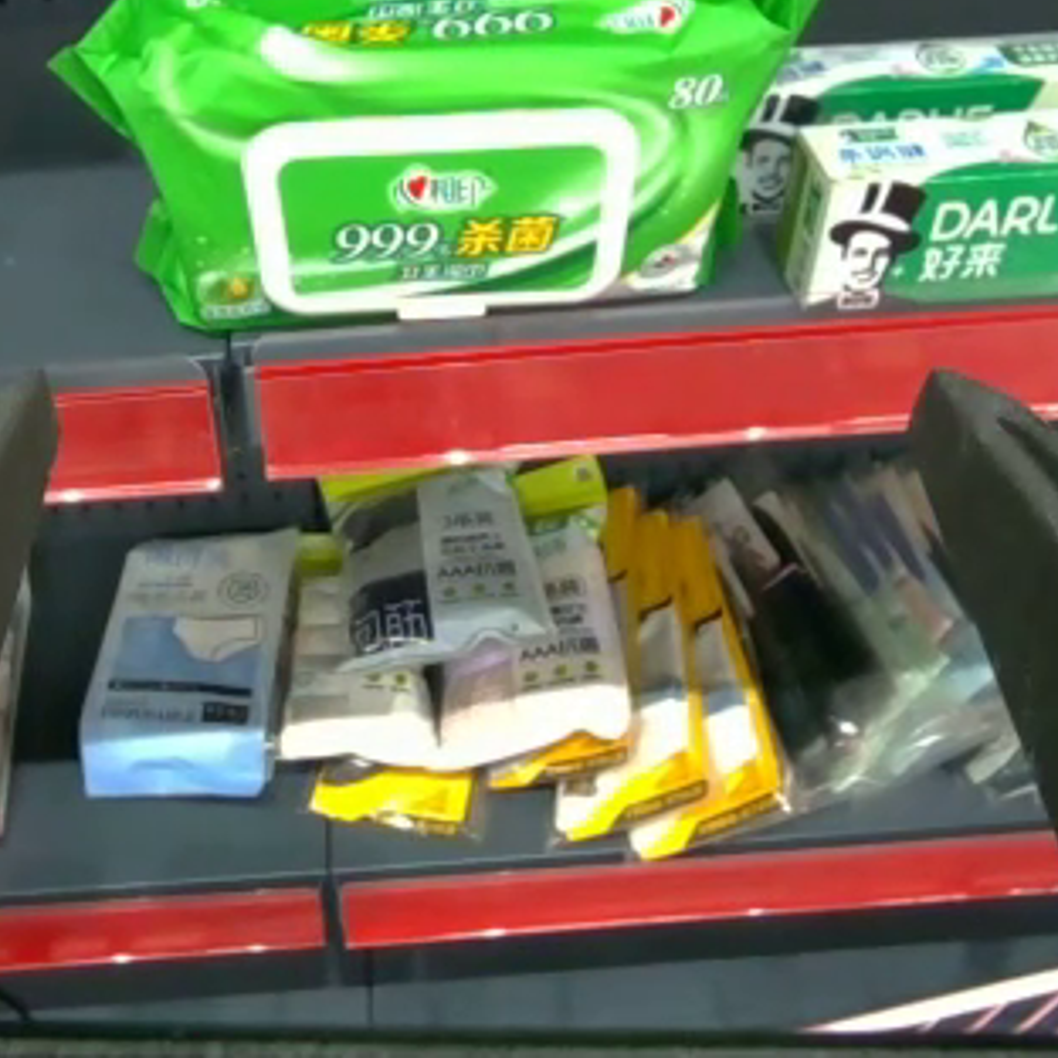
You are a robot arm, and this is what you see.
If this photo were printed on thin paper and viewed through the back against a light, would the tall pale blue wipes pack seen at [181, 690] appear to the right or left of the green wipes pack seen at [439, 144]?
Right
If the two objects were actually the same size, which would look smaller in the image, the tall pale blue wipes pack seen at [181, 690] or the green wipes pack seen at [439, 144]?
The tall pale blue wipes pack
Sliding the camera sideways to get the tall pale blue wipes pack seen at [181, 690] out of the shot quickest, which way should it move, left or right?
Right
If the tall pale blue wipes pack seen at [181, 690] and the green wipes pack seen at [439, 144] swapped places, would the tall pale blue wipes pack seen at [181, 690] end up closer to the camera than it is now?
Yes
